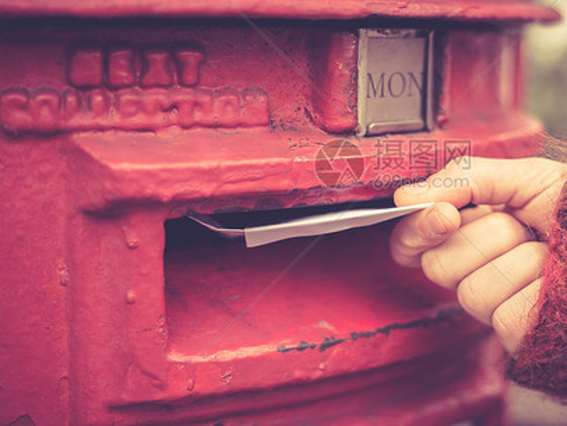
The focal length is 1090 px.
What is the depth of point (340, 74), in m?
0.62
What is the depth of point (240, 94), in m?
0.61
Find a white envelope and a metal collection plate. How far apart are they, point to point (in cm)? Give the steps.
White envelope: at (310, 225), depth: about 59.3 cm
Metal collection plate: at (394, 81), depth: about 64.3 cm
Gap across the image: about 9.4 cm
Depth gap = 64.3 - 59.3 = 5.0 cm
Straight-line distance = sqrt(gap across the image^2 + depth gap^2) = sqrt(9.4^2 + 5.0^2) = 10.6 cm
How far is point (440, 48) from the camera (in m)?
0.66
